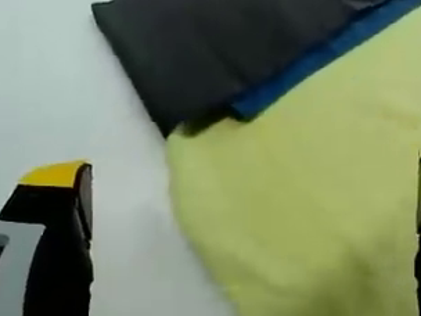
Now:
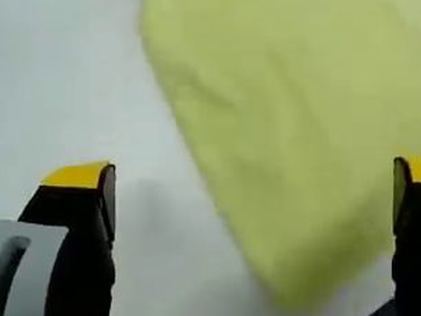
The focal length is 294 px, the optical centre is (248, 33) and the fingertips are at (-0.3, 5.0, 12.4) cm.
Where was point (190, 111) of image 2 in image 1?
[245, 303]
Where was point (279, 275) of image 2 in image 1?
out of view
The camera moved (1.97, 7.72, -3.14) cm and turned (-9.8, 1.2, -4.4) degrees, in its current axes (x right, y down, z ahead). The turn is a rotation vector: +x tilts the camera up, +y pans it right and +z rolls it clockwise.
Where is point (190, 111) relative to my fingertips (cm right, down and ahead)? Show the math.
Same point in image 1: (245, 303)
Lens distortion: too large to triangulate
Estimated depth ≈ 16.2 cm
Right of the camera ≈ -3.3 cm
Down from the camera ≈ 4.5 cm
From the fingertips = (right, down, depth) - fingertips = (-3.3, 4.5, 16.2) - (-0.3, 5.0, 12.4) = (-3.0, -0.5, 3.8) cm
Between the fingers? no
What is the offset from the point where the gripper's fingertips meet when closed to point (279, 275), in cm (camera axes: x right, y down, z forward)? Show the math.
Same point in image 1: out of view, so can't triangulate
Estimated depth ≈ 11.5 cm
Right of the camera ≈ 1.6 cm
Down from the camera ≈ 12.7 cm
From the fingertips = (right, down, depth) - fingertips = (1.6, 12.7, 11.5) - (-0.3, 5.0, 12.4) = (1.9, 7.7, -0.9) cm
Between the fingers? no
